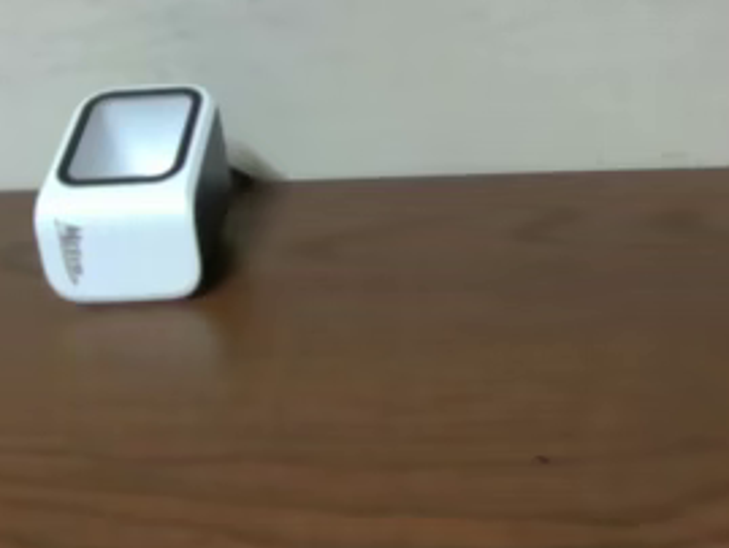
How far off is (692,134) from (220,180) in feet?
1.003

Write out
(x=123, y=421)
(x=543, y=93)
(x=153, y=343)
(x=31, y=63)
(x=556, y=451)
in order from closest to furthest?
(x=556, y=451), (x=123, y=421), (x=153, y=343), (x=543, y=93), (x=31, y=63)

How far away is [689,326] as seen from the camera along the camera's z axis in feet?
1.396

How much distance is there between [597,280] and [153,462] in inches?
9.73

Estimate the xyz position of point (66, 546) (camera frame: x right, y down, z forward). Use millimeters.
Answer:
(-113, 104, 344)

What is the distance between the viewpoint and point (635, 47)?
1.788 ft

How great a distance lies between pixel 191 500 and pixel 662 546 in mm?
185

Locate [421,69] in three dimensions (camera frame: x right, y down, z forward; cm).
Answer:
(3.8, -13.1, 57.1)

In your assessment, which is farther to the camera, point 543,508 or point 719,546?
point 543,508

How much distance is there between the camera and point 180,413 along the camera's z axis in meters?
0.411

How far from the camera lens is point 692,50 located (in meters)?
0.540

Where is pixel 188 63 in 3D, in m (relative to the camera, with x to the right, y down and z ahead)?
(-0.112, -0.136, 0.592)

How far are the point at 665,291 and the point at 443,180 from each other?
0.657 ft

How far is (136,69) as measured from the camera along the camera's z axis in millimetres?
599

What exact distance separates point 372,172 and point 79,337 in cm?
22.9

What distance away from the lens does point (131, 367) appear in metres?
0.450

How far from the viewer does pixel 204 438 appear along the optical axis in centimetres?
39.3

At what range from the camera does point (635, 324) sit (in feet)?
1.414

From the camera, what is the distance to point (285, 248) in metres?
0.547

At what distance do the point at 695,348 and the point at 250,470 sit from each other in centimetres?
21.5

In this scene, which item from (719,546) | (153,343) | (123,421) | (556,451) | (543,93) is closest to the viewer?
(719,546)

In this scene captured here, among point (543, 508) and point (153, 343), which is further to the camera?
point (153, 343)

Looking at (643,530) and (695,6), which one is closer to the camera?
(643,530)
